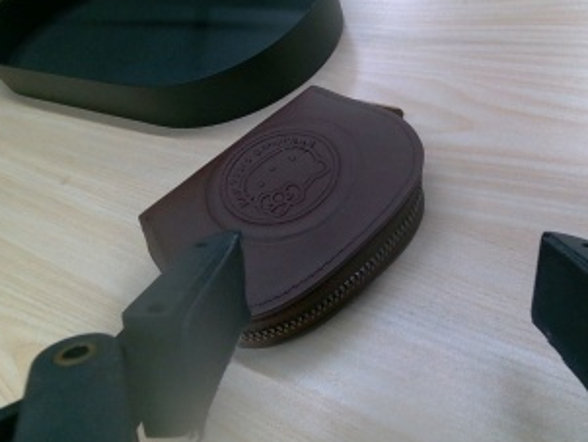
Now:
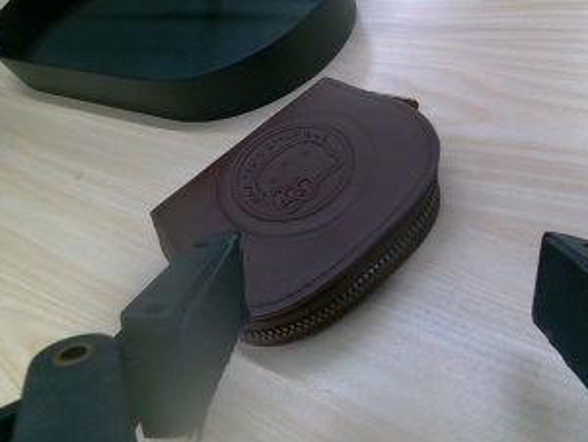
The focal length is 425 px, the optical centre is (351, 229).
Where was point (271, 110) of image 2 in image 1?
[259, 117]
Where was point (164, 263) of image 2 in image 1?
[152, 267]
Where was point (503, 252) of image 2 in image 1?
[484, 255]
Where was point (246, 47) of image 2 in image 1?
[234, 55]
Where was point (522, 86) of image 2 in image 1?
[503, 97]
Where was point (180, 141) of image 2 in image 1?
[168, 146]
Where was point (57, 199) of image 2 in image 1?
[42, 204]
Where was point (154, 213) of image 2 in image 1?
[142, 217]
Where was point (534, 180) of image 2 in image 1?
[514, 186]
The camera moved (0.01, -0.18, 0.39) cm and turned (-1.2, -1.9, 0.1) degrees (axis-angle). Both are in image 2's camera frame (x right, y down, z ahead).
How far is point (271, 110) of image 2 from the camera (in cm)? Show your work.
Same point in image 1: (259, 117)
Lens distortion: small
With the camera's turn undone = (259, 117) rotated by (1.2, 1.9, -0.1) degrees = (273, 108)
Parallax in x = 273 - 271 = 2 px, too small to triangulate
Depth by eye ~ 22.6 cm
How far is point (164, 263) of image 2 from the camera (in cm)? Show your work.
Same point in image 1: (152, 267)
Lens distortion: small
With the camera's turn undone = (152, 267) rotated by (1.2, 1.9, -0.1) degrees = (169, 258)
Parallax in x = 169 - 164 = 5 px, too small to triangulate
Depth by eye ~ 18.6 cm
